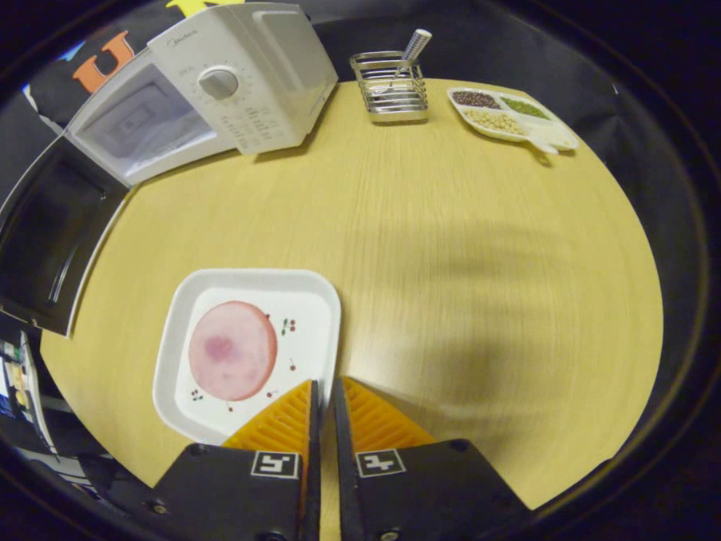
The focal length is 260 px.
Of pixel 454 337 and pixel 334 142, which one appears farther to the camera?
pixel 334 142

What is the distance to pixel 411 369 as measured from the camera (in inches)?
5.67

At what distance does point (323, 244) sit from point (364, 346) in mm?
93

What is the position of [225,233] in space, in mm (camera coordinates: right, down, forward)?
(-129, -42, 220)

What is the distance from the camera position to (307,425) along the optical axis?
89 mm

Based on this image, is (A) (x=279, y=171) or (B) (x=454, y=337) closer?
(B) (x=454, y=337)

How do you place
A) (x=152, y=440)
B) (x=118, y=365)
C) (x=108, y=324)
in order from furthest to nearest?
(x=108, y=324), (x=118, y=365), (x=152, y=440)

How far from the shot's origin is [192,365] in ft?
0.492

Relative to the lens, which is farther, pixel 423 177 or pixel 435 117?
pixel 435 117

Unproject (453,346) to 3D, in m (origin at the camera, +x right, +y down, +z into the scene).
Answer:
(0.061, 0.053, 0.147)

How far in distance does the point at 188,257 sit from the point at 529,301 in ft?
1.005

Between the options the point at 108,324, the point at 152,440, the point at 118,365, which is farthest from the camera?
the point at 108,324

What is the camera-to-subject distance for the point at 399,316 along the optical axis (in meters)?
0.161

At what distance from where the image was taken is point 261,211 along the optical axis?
225 mm

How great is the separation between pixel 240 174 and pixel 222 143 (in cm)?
7.1

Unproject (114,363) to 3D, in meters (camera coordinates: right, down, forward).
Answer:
(-0.278, 0.122, 0.168)

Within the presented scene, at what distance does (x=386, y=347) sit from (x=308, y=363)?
5.1 centimetres

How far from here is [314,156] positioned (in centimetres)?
25.4

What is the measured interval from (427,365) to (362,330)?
0.049m

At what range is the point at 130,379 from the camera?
15.8cm

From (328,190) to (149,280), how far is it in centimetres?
22.6

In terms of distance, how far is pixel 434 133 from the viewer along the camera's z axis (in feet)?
0.822

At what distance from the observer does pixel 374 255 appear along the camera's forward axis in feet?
0.607
